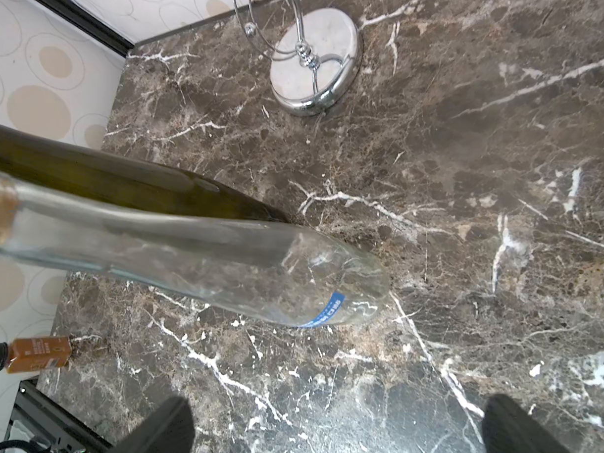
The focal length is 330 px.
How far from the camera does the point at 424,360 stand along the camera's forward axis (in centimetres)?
31.8

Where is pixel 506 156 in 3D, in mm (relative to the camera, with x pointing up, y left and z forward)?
(65, -204, 310)

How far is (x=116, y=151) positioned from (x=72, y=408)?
46.1cm

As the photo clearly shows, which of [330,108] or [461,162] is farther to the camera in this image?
[330,108]

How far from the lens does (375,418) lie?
1.097ft

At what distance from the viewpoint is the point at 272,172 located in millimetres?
485

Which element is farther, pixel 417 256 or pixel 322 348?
pixel 322 348

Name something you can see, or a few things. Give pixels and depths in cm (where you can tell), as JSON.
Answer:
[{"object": "dark green corked bottle", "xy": [69, 168], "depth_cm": 25.8}, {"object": "blue label", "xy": [330, 309]}, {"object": "small black-capped bottle", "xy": [33, 352], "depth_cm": 63.3}]

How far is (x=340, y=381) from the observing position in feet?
1.190

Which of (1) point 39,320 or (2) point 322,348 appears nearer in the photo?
(2) point 322,348

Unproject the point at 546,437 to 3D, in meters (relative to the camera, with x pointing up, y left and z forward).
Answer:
(-0.045, -0.056, 0.071)

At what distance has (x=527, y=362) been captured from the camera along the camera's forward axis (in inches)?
10.58

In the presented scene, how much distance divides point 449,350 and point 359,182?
199 mm

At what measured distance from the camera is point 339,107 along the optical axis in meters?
0.440

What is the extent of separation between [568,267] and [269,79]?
1.506 ft

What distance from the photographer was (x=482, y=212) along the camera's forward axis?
0.313 meters

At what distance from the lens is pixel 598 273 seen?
252mm

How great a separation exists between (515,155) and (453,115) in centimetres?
7.8
